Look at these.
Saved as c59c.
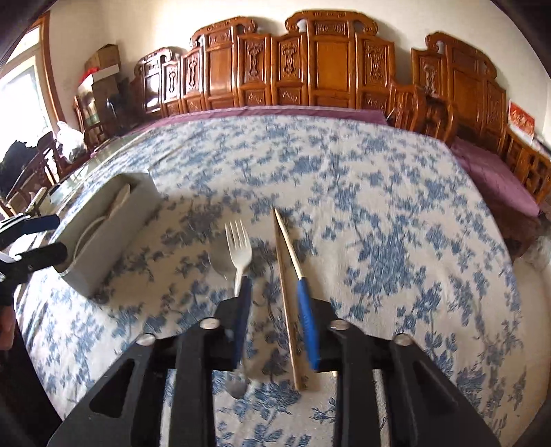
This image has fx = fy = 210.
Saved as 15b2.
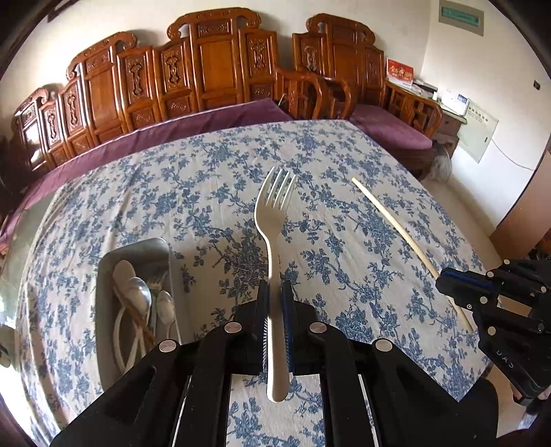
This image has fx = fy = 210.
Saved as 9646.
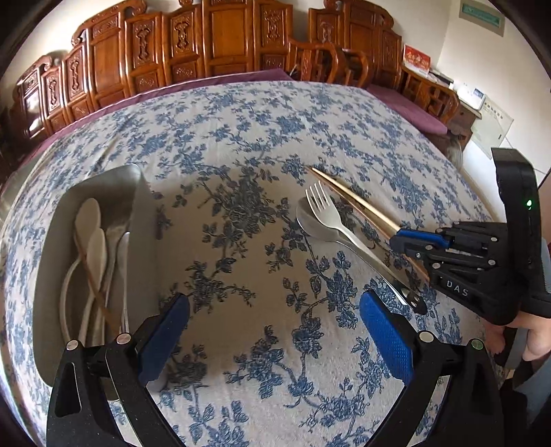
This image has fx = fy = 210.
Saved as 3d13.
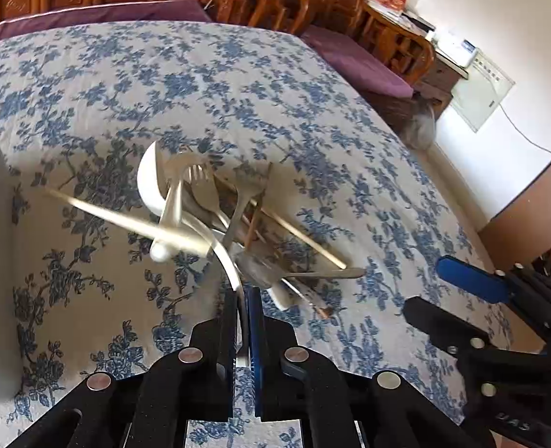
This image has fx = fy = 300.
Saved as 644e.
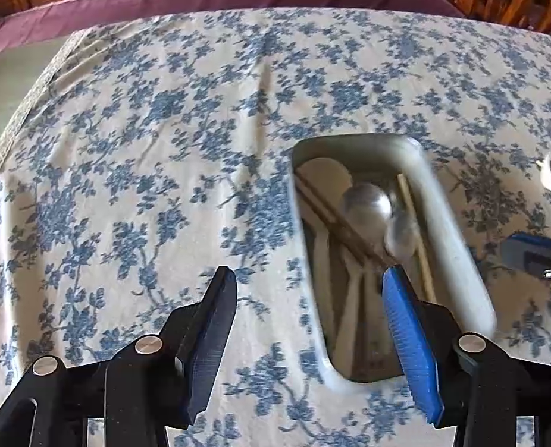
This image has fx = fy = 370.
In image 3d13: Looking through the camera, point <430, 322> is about fourteen centimetres away.
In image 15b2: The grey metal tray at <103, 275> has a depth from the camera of twenty-two centimetres.
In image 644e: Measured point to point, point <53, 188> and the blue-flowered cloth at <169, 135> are fifteen centimetres apart.
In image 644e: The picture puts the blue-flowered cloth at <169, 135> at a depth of forty centimetres.
